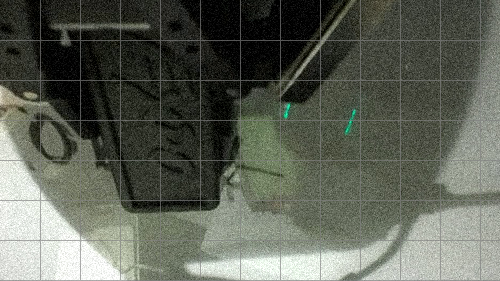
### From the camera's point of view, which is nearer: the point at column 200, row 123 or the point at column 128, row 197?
the point at column 200, row 123

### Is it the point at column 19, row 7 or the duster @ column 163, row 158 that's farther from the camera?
the duster @ column 163, row 158

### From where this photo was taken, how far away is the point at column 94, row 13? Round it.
9 cm

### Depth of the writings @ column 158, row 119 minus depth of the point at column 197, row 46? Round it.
6 cm

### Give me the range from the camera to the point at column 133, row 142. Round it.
16 cm

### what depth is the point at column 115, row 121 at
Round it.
16 cm

